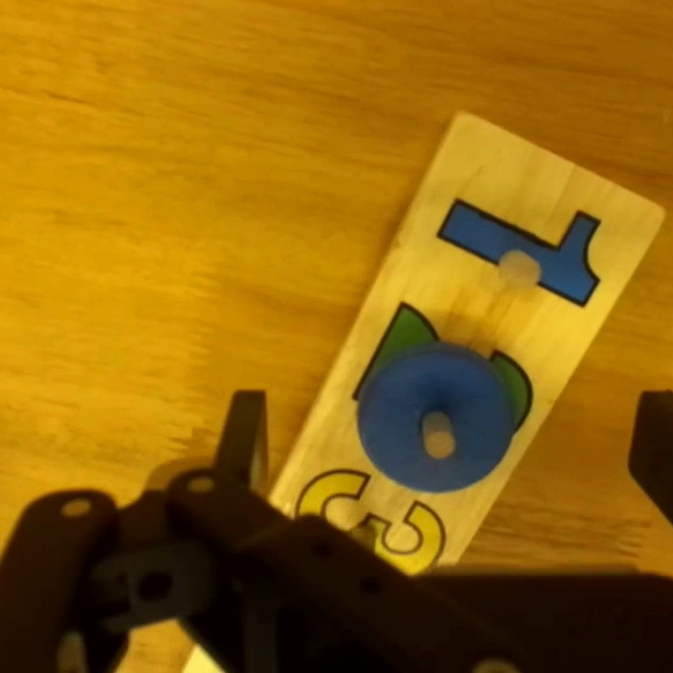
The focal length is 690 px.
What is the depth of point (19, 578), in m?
0.090
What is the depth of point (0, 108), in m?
0.172
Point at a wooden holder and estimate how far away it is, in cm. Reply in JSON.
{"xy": [480, 307], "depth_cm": 17.5}
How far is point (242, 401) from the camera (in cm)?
14.7
